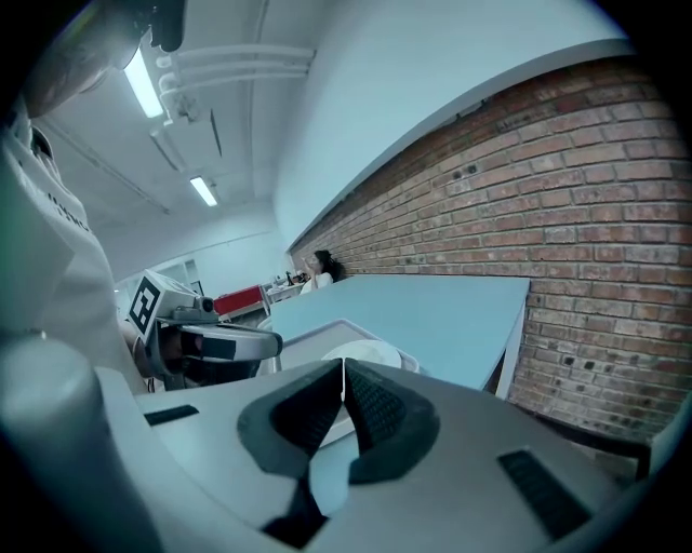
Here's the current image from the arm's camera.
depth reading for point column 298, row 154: 165 centimeters
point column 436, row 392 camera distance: 6 centimeters
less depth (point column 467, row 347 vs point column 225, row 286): Point column 467, row 347
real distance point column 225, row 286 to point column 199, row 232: 174 centimeters
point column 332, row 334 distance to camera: 46 centimeters
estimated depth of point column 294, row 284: 203 centimeters
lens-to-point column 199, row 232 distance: 361 centimeters
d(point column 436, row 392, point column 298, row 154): 228 centimeters
